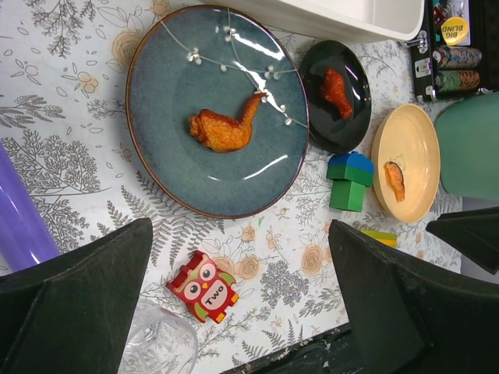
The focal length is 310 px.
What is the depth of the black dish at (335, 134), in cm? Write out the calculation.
Physical size ≈ 14.8 cm
Opposite edges: (328, 40), (346, 152)
Apparent size = sqrt((346 - 328)^2 + (152 - 40)^2) = 113 px
Depth = focal length * physical size / apparent size = 310 * 14.8 / 113 = 40.6 cm
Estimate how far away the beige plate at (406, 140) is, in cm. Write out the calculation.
Physical size ≈ 19.6 cm
Opposite edges: (401, 105), (410, 222)
Apparent size = sqrt((410 - 401)^2 + (222 - 105)^2) = 117 px
Depth = focal length * physical size / apparent size = 310 * 19.6 / 117 = 51.9 cm
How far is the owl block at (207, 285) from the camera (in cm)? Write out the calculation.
Physical size ≈ 4.8 cm
Opposite edges: (188, 309), (220, 270)
Apparent size = sqrt((220 - 188)^2 + (309 - 270)^2) = 50 px
Depth = focal length * physical size / apparent size = 310 * 4.8 / 50 = 29.8 cm
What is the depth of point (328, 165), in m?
0.427
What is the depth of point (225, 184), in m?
0.322
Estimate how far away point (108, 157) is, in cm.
27.0
